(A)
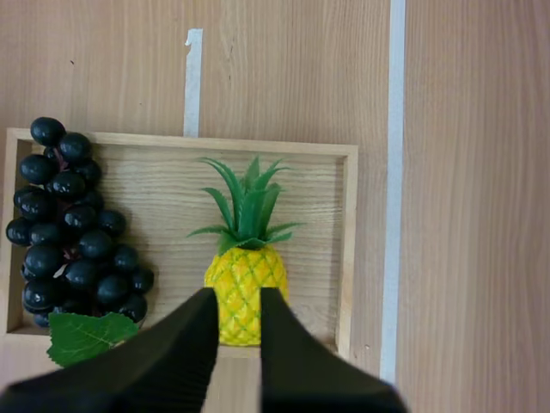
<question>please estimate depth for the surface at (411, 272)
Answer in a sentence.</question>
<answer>Relative to the camera, the surface at (411, 272) sits at a depth of 268 millimetres.</answer>
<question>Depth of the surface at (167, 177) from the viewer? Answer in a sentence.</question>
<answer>The surface at (167, 177) has a depth from the camera of 260 millimetres.</answer>
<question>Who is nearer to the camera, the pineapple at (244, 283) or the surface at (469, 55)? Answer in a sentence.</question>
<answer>Of the pineapple at (244, 283) and the surface at (469, 55), the one in front from the camera's view is the pineapple at (244, 283).</answer>
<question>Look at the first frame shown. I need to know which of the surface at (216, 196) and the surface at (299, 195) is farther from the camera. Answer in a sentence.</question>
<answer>Seen from the camera, of the surface at (216, 196) and the surface at (299, 195) the further one is the surface at (299, 195).</answer>
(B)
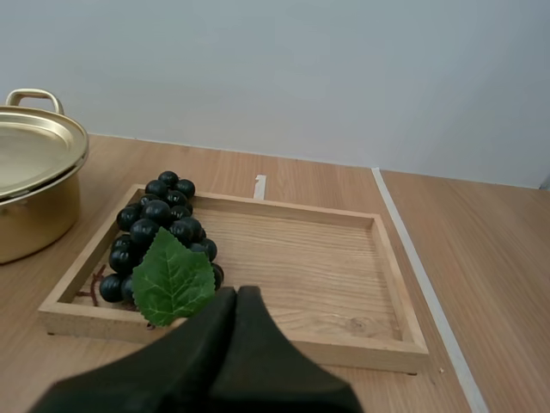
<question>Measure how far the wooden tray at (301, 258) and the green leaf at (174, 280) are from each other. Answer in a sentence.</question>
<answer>The green leaf at (174, 280) lies at a distance from the wooden tray at (301, 258) of about 126 millimetres.</answer>
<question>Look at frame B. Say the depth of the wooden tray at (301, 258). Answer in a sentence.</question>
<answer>The wooden tray at (301, 258) appears at a camera distance of 308 millimetres.</answer>
